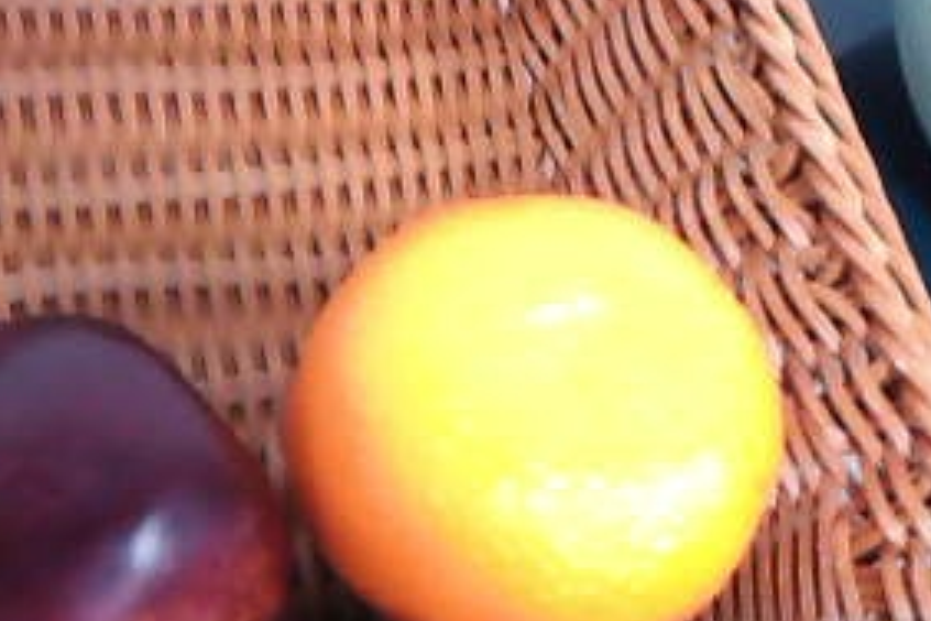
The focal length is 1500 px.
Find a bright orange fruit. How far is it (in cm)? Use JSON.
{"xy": [536, 398], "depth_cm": 21.1}
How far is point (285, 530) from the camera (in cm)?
21.3
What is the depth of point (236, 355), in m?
0.270
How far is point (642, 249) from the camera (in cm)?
22.7
